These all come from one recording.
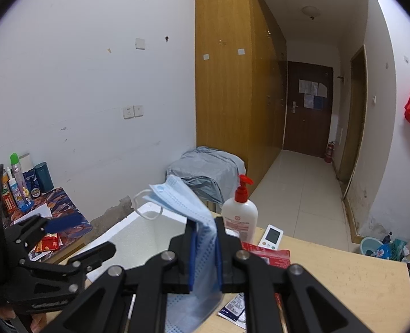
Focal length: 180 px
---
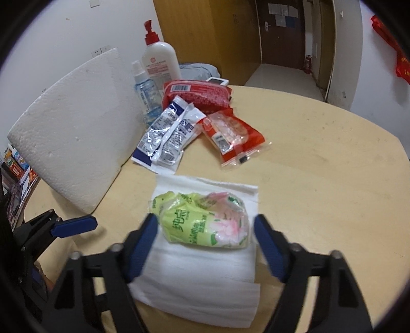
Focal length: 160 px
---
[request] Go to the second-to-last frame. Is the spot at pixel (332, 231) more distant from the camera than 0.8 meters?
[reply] Yes
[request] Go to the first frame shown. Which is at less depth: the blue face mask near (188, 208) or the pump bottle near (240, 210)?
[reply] blue face mask
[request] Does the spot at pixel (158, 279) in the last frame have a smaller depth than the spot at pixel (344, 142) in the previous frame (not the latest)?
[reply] Yes
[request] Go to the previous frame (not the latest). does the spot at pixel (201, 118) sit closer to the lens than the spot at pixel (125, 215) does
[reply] No
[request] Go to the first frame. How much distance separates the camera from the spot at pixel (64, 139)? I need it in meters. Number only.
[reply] 0.7
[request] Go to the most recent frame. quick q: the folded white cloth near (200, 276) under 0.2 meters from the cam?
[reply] Yes
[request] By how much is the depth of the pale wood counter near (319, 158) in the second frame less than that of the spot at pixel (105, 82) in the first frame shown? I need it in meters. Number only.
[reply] 0.7
